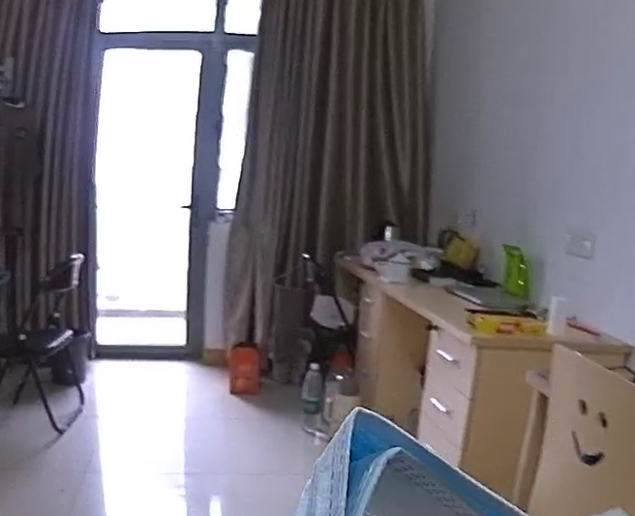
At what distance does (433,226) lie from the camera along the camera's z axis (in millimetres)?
3490

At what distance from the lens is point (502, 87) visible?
2688 millimetres

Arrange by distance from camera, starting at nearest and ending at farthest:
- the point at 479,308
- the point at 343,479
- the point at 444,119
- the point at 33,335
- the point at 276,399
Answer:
the point at 343,479, the point at 479,308, the point at 33,335, the point at 276,399, the point at 444,119

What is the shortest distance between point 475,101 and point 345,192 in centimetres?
96.6

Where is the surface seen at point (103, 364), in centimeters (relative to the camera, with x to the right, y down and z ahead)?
(-130.4, 60.7, 341.8)

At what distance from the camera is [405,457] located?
0.115 metres

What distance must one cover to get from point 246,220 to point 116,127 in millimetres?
1009

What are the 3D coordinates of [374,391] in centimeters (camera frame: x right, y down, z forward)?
(24.4, 56.9, 250.2)

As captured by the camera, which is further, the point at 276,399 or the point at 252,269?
the point at 252,269

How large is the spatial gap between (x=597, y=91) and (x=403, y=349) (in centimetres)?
130.2

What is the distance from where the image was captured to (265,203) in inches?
135.82

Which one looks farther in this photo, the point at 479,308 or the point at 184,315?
the point at 184,315

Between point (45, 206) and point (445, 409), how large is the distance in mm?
2607

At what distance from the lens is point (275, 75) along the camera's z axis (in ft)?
11.220

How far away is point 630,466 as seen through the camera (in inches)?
32.78

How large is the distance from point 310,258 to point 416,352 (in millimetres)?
1021

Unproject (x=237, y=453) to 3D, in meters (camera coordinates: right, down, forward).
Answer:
(-0.336, 0.806, 2.370)

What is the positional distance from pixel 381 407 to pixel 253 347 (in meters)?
0.966

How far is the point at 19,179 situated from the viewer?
10.006 ft

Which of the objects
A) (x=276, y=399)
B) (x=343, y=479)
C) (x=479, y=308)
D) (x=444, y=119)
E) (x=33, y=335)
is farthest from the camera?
(x=444, y=119)

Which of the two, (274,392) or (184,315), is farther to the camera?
(184,315)

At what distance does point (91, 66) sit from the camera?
10.790 ft

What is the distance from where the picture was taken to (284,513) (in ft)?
6.308
